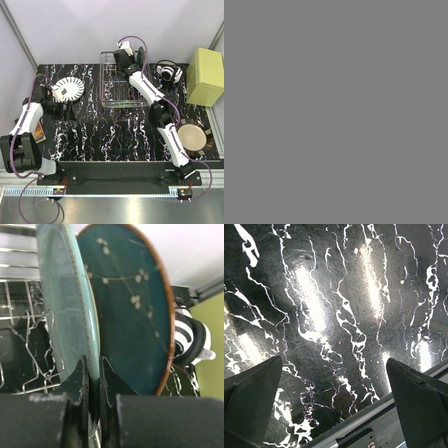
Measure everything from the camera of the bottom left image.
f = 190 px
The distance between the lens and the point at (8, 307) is 28.8 centimeters.
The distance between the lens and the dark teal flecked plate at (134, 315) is 16.4 centimeters.
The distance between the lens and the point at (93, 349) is 9.9 centimeters.
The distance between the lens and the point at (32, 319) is 30.3 centimeters.
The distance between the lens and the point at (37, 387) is 27.6 centimeters.
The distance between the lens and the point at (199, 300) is 58.1 centimeters.
